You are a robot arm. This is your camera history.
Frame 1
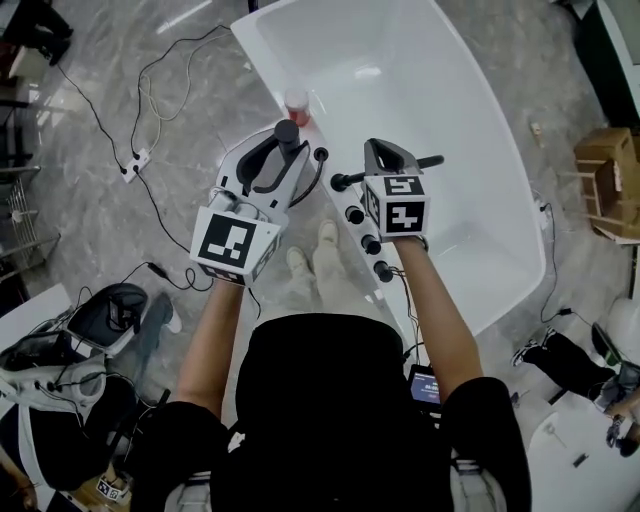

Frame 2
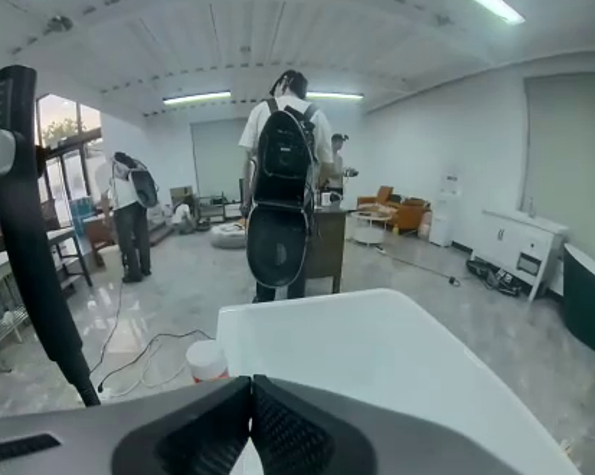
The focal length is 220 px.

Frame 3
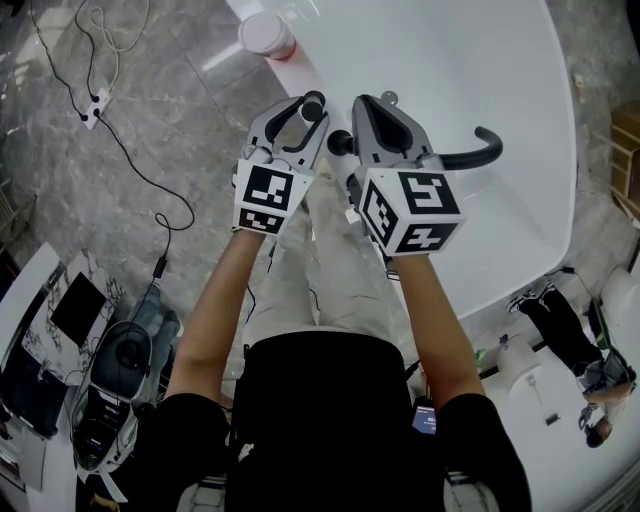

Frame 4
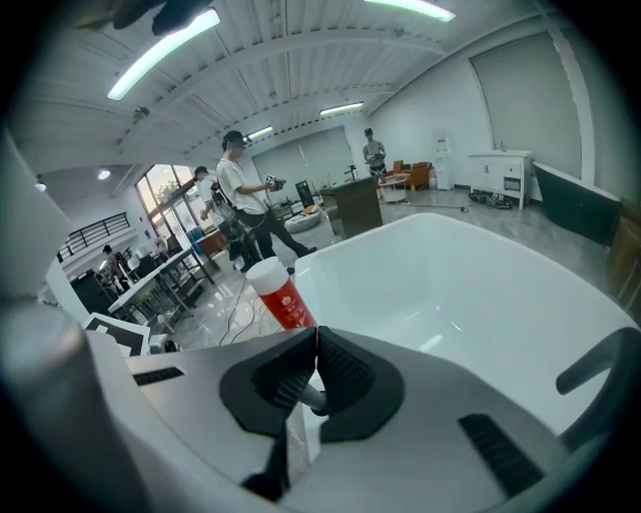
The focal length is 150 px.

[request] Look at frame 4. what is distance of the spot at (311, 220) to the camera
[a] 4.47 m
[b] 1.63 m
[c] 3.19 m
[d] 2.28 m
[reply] c
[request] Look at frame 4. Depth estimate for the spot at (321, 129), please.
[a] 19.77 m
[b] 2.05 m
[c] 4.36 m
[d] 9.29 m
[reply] c
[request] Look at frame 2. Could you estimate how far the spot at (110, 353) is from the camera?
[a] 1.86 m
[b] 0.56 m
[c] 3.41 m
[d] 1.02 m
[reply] d
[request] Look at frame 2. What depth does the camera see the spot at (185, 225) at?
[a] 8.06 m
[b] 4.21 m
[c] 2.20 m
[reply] b
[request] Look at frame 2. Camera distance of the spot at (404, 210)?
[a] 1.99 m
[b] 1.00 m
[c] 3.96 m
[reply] c
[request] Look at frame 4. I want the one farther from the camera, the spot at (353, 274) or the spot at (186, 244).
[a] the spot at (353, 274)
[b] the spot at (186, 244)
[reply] b
